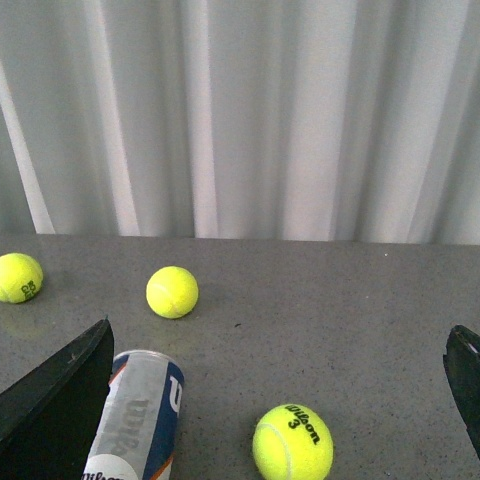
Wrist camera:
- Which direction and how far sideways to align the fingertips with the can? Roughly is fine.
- left: 9 cm
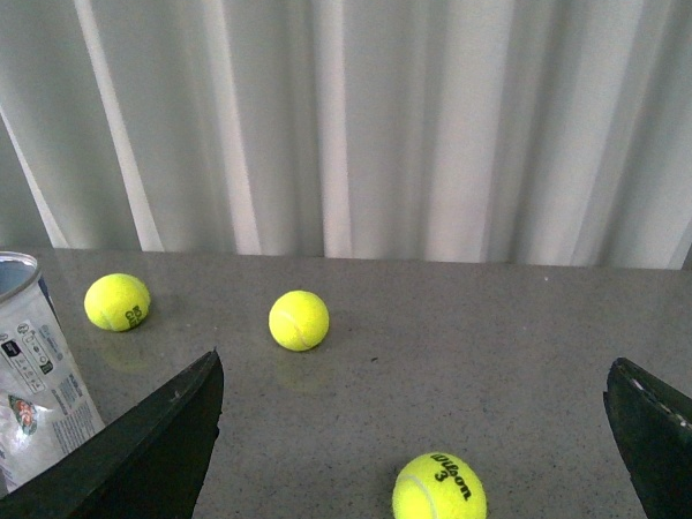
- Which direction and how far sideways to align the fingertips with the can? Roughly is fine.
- left: 21 cm
